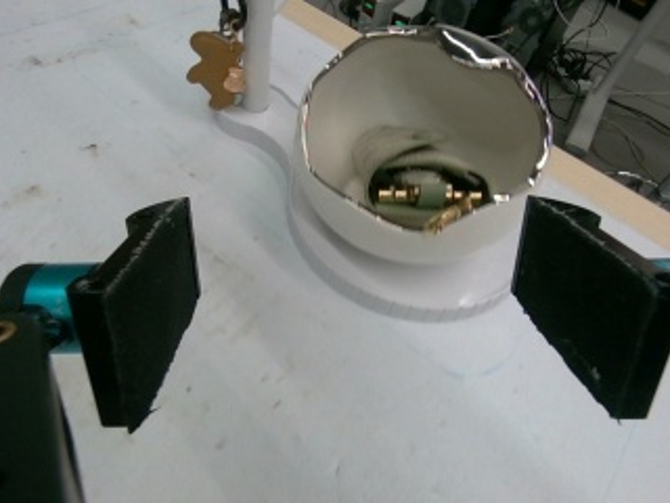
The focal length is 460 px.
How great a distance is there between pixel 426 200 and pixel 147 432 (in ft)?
0.55

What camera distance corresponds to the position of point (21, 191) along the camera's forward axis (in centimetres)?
27.8

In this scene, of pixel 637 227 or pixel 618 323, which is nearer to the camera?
pixel 618 323

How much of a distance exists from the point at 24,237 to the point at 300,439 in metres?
0.20

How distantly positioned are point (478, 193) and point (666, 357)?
141 millimetres

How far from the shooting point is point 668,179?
1026 millimetres

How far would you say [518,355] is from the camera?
266 millimetres

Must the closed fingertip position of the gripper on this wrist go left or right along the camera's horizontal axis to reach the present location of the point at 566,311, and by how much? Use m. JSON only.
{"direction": "right", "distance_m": 0.043}

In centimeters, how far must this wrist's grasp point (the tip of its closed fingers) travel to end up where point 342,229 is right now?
12.8

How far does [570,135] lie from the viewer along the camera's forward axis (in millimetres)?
1375

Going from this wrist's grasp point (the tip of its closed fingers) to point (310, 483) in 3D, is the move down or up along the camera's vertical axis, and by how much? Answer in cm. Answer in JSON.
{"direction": "down", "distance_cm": 9.9}

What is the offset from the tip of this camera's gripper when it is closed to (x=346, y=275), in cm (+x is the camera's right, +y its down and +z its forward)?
(0.1, 0.7, 15.1)

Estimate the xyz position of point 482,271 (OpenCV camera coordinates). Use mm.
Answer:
(90, 12, 282)

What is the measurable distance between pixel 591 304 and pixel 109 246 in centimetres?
25.3

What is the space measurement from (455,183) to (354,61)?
0.09m

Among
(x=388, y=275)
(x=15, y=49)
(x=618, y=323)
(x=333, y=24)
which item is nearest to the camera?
(x=618, y=323)

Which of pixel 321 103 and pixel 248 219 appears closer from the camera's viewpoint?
pixel 321 103

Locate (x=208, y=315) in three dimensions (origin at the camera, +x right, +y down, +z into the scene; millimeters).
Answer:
(-70, 35, 247)

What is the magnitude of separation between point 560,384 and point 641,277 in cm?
20.9

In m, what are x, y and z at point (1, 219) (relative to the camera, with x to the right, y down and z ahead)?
(-0.200, -0.019, 0.263)

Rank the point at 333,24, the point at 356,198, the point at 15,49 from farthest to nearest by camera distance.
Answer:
the point at 333,24 > the point at 15,49 > the point at 356,198

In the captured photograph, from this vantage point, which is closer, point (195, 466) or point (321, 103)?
point (195, 466)

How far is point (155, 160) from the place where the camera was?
1.022 feet

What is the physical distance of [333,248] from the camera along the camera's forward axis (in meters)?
0.27

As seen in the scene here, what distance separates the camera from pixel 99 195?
0.28m

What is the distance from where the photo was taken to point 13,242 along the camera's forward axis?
255 millimetres

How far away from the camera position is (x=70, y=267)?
0.08m
